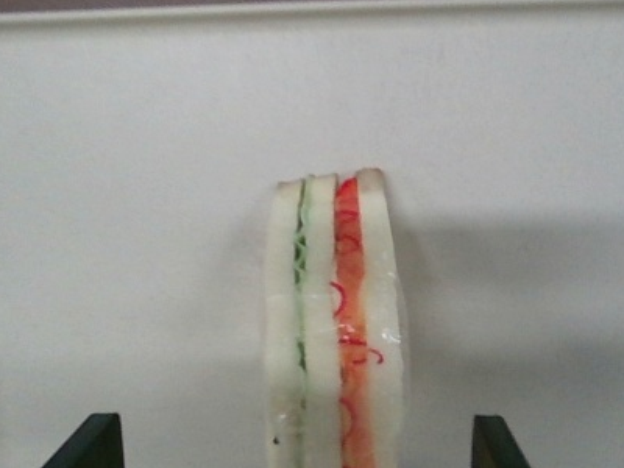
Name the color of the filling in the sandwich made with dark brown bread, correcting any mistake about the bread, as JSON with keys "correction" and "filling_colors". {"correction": "The bread is white, not dark brown.", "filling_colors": ["green", "red-orange"]}
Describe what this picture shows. A wrapped, layered item with pale outer layers and colorful filling stands out against a plain whitish surface, with two dark gripper tips at the bottom of the view.
Camera-to-point seen at [78, 177] range? No need to be exact. Don't use digits. Twenty-seven centimetres.
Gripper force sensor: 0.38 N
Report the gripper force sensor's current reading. The gripper force sensor reads 0.38 N.
